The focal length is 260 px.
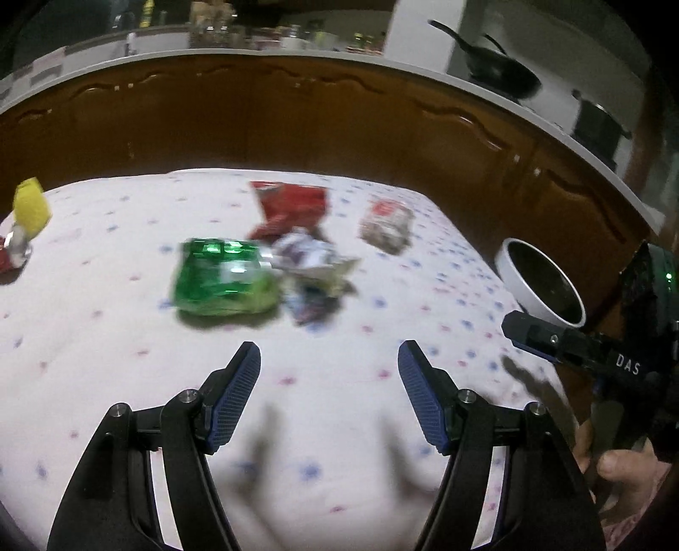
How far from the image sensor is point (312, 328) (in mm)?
204

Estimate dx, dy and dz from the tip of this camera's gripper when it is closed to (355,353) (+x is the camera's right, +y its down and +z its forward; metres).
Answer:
(0.020, 0.022, 0.065)

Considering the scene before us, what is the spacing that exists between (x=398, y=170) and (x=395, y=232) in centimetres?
65.3

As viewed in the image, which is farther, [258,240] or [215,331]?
[258,240]

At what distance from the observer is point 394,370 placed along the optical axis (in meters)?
0.190

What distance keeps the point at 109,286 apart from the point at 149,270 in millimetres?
45

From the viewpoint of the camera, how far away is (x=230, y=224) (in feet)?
0.916

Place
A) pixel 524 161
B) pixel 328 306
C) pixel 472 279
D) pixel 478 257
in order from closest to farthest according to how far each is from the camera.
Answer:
pixel 328 306
pixel 472 279
pixel 478 257
pixel 524 161

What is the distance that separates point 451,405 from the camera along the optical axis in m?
0.069

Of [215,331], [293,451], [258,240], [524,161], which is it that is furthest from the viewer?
[524,161]

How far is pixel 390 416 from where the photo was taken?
16.0 centimetres

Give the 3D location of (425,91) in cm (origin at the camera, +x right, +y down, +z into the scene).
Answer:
(29.8, -58.6, 62.5)

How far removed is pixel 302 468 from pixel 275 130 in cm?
134.4

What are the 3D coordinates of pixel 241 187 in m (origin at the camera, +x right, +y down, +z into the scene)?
(-0.126, -0.131, 0.346)

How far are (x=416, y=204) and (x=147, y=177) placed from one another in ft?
1.507

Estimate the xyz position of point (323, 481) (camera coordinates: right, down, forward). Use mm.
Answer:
(-4, 119, 120)

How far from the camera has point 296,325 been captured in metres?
0.202

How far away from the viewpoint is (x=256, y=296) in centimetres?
18.0

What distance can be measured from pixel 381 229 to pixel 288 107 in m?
1.070

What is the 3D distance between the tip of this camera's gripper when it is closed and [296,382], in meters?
0.056

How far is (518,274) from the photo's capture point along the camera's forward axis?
301 mm

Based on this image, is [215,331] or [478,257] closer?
[215,331]

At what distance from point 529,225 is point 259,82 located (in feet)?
4.532

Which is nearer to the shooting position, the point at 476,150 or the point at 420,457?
the point at 420,457

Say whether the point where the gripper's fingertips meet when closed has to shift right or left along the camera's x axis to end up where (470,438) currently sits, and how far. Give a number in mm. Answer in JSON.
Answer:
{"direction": "right", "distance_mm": 39}

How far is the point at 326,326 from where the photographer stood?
209mm

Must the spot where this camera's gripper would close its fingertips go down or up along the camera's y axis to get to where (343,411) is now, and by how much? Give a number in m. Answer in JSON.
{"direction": "down", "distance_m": 0.053}
